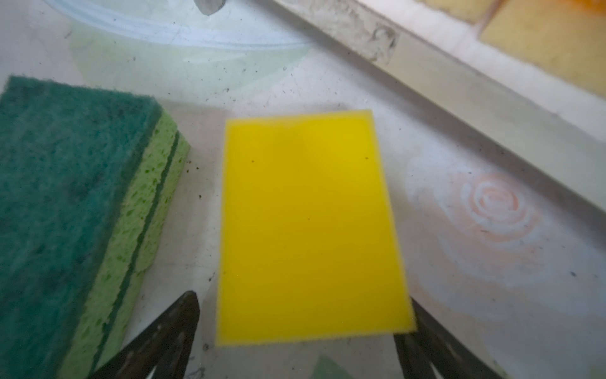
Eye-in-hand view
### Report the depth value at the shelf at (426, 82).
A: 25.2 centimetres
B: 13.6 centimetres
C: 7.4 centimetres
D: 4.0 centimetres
C

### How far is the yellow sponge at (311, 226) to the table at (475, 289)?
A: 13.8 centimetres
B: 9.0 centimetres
B

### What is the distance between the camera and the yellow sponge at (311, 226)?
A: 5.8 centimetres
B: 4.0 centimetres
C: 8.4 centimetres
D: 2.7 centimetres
C

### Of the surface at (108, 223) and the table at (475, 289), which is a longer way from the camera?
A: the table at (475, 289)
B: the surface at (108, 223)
A

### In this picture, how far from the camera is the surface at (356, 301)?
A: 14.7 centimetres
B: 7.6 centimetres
B

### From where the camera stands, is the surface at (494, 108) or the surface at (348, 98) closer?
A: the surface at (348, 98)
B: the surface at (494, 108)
B

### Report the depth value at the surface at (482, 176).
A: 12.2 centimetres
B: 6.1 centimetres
A

